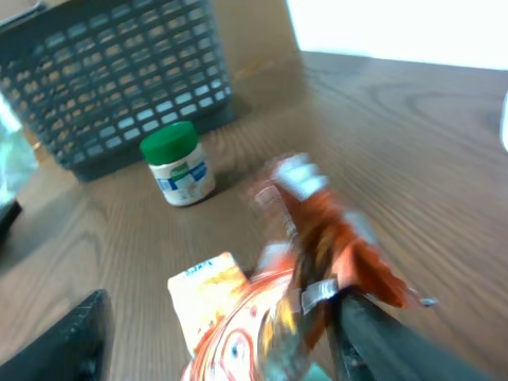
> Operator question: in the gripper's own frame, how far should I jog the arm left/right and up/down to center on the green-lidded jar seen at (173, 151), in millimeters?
left 43 mm, then down 47 mm
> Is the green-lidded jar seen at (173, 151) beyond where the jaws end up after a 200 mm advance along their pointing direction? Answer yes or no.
yes
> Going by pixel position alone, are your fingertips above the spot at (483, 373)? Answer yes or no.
yes
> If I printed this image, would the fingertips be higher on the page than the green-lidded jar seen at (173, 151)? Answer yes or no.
no
